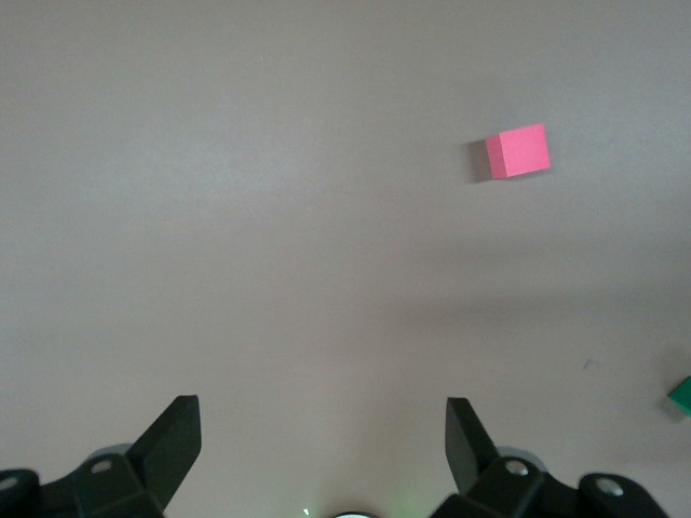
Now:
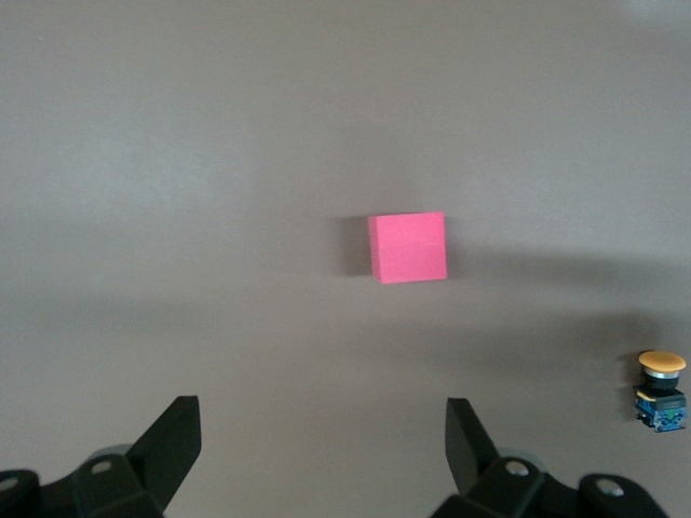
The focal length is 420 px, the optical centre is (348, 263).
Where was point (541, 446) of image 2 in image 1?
[626, 288]
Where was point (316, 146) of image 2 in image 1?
[445, 95]
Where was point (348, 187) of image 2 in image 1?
[469, 120]
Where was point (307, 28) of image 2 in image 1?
[431, 16]
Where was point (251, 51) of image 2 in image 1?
[395, 38]
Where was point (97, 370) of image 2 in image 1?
[316, 267]
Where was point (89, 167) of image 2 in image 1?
[299, 133]
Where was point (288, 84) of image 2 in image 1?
[422, 56]
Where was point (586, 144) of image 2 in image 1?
[638, 62]
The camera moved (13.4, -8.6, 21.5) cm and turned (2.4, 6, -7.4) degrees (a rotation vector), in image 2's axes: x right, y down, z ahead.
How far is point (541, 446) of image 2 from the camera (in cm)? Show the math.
Same point in image 1: (626, 288)
Lens distortion: small
Corrected for the turn = (626, 288) rotated by (-2.4, -6, 7.4) degrees = (562, 335)
Shift in y = 335 - 446 = -111 px
Pixels from centre = 335 - 263 = 72 px
Depth = (focal length · move down - pixels from centre · move ahead) / shift = (420 · (-8.6) - 72 · 21.5) / (-111) = (-3612 - 1548) / (-111) = -5160 / (-111) = 46.5 cm
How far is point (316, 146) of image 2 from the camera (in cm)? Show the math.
Same point in image 1: (445, 95)
Lens distortion: small
Corrected for the turn = (445, 95) rotated by (-2.4, -6, 7.4) degrees = (417, 129)
Shift in x = 417 - 316 = 101 px
Pixels from centre = 417 - 348 = 69 px
Depth = (focal length · move right - pixels from centre · move ahead) / shift = (420 · 13.4 - 69 · 21.5) / 101 = (5628 - 1483.5) / 101 = 4144.5 / 101 = 41.0 cm
